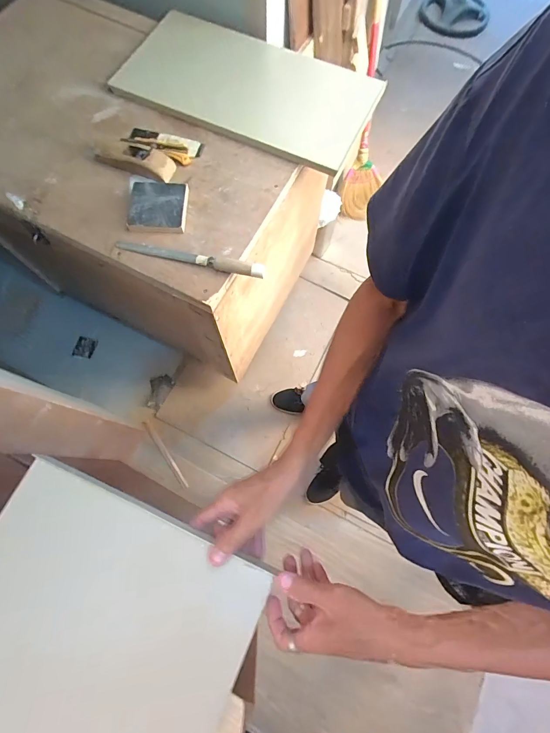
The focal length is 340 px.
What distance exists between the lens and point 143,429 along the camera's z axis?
1323 mm

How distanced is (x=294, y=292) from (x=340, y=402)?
119.5 centimetres

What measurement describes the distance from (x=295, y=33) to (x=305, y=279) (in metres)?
0.807

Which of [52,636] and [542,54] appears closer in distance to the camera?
[542,54]

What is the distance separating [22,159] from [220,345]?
0.614 m

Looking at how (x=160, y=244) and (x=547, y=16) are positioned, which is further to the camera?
(x=160, y=244)

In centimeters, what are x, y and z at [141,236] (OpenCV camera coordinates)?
(-28.1, -27.2, 71.6)

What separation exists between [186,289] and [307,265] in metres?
0.944

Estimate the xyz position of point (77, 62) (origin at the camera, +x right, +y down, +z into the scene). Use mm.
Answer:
(-468, -721, 809)

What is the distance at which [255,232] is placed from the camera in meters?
0.742

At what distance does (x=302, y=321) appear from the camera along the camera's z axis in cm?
154.5

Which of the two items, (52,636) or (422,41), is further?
(422,41)

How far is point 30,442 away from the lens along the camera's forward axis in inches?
30.56

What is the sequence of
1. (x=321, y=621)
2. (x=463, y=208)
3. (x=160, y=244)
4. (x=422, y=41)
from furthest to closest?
(x=422, y=41), (x=160, y=244), (x=321, y=621), (x=463, y=208)

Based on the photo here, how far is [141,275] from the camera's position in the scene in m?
0.721

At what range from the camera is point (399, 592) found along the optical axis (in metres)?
1.234

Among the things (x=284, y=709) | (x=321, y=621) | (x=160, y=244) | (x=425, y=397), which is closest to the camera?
(x=425, y=397)

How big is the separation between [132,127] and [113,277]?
0.339 metres

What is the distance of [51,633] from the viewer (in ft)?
1.201

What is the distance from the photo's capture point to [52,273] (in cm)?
98.4

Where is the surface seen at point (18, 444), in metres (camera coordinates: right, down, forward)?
(-0.569, 0.172, 0.756)

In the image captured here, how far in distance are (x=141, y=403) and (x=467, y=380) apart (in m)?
1.341

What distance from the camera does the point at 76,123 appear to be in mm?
787
